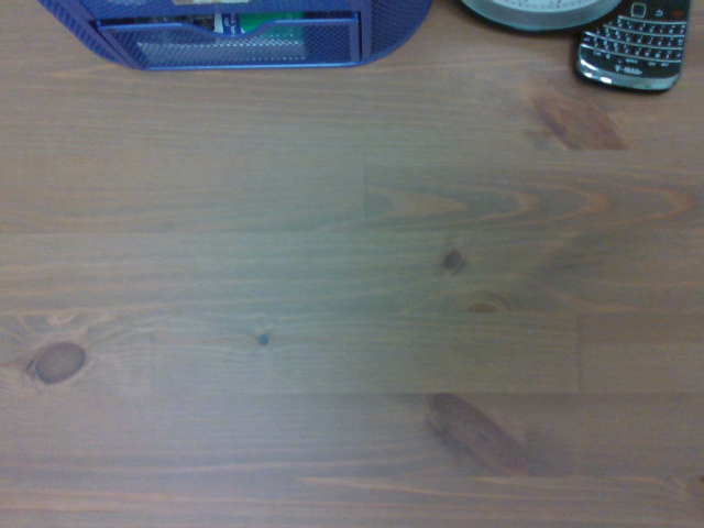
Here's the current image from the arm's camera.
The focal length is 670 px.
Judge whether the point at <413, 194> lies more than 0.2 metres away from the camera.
Yes.
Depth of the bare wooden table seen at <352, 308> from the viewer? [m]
0.382 metres.
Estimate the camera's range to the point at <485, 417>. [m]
0.375 metres.
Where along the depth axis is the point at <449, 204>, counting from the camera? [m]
0.388 metres.
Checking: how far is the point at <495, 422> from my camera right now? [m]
0.374 metres.
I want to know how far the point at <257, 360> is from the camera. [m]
0.380 metres.
